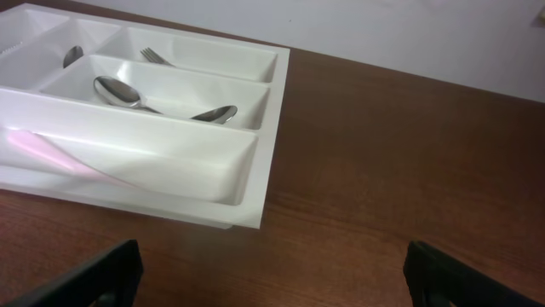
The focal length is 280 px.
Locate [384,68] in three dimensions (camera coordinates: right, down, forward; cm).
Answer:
(23.7, -17.4, 57.1)

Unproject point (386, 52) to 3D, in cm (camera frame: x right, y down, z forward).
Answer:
(23.4, -20.2, 55.4)

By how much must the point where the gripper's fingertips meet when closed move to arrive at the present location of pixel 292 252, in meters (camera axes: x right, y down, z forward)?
(0.020, 0.055, 0.154)

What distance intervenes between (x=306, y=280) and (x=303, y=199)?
86 millimetres

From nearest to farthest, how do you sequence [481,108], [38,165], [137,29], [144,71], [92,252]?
[92,252] < [38,165] < [144,71] < [137,29] < [481,108]

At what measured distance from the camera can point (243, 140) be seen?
288mm

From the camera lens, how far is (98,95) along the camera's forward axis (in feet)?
1.176

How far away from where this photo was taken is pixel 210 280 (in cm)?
22.3

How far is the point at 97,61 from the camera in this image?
36.0cm

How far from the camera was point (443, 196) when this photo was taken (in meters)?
0.324

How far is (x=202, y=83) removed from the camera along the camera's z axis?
0.367 meters

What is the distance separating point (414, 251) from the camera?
0.294 ft

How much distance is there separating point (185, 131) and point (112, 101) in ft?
0.437

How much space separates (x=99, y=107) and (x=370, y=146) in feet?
1.081

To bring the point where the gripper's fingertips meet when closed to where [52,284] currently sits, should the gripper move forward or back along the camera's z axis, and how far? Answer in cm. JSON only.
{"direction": "back", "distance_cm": 3.1}

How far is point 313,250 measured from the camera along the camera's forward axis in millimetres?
254

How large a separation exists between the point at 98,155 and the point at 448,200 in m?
0.398

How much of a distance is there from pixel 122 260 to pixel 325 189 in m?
0.249

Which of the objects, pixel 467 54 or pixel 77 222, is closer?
pixel 77 222

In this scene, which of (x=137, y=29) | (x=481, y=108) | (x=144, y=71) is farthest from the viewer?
(x=481, y=108)

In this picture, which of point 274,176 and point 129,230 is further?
point 274,176

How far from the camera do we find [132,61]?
36.2 centimetres

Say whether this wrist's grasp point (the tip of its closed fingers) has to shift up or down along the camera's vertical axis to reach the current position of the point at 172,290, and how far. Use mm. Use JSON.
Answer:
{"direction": "down", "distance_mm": 72}

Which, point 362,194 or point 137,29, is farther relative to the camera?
point 137,29

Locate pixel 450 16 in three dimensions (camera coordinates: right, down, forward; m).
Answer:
(0.325, -0.244, 0.492)

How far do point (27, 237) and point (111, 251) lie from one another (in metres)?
0.219

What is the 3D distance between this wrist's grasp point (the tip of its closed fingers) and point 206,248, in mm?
164
